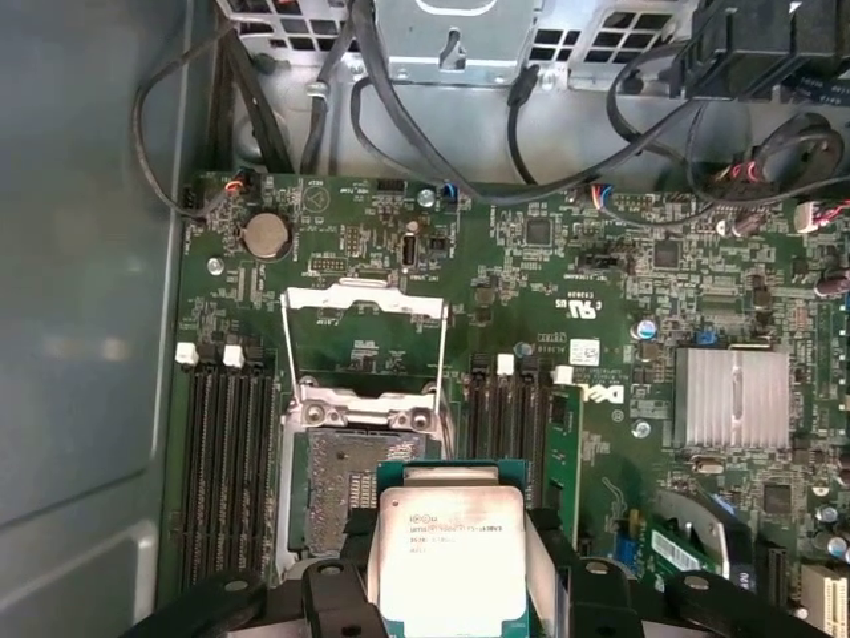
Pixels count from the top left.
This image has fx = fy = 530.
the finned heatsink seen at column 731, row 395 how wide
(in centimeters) 4.6 cm.
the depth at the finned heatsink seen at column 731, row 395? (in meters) 0.222 m.
